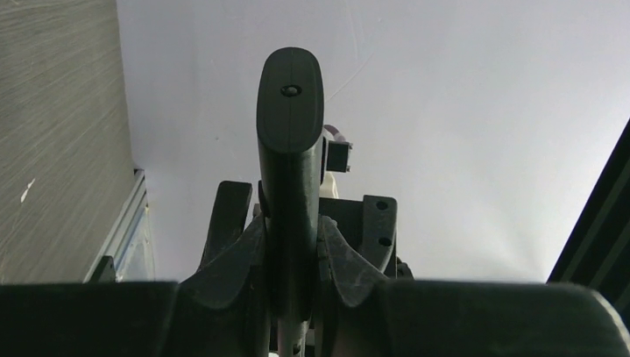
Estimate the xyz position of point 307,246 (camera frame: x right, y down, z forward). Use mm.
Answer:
(-2, 18, 99)

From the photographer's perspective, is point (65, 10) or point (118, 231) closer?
point (65, 10)

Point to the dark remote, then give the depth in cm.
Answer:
[289,139], 7.9 cm

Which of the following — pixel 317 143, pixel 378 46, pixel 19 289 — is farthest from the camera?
pixel 378 46

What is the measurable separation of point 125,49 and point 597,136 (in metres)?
0.879

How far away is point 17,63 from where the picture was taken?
278 mm

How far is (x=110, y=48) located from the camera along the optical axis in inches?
18.67

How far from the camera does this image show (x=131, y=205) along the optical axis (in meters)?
0.595

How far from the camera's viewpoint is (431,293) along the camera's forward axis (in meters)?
0.034

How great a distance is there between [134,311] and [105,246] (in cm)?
53.2

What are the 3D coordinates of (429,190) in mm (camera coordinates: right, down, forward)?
(230, 24, 773)

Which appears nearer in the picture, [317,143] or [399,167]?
[317,143]

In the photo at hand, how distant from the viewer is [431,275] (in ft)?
2.926

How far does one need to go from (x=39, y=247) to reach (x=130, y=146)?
281 mm

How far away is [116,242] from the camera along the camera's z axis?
52.4 cm

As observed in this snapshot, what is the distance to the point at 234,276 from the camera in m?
0.081

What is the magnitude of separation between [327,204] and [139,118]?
456mm

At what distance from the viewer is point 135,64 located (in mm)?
549
